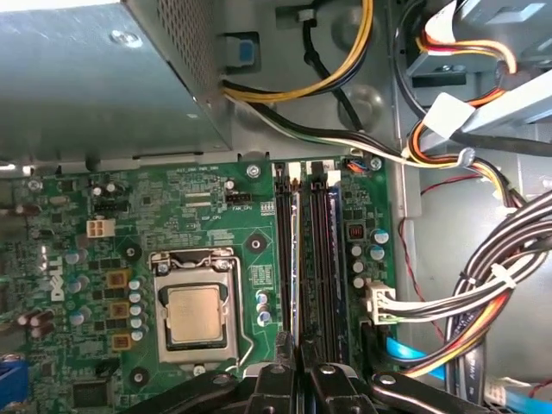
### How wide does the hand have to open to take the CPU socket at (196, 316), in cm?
4.7 centimetres

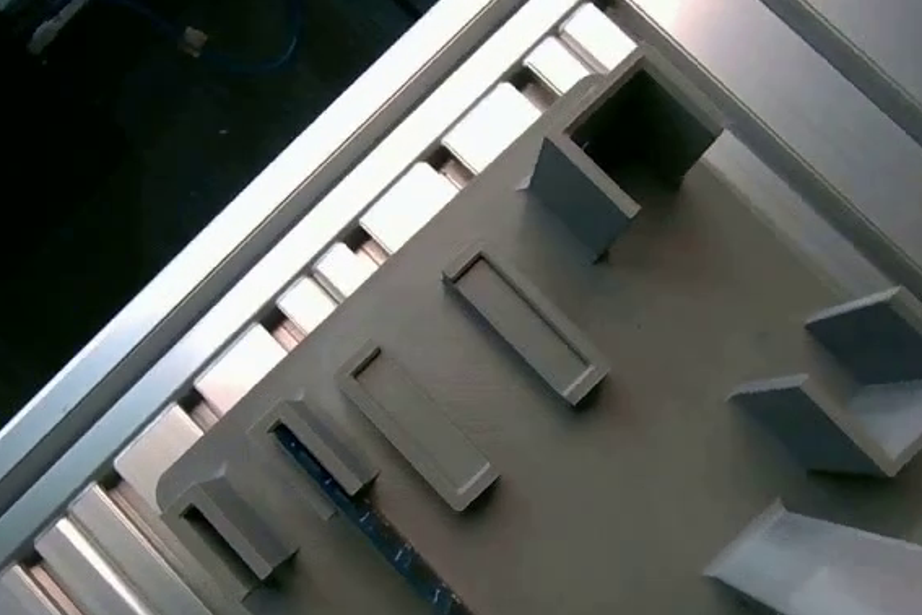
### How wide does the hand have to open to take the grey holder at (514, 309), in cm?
1.7 centimetres

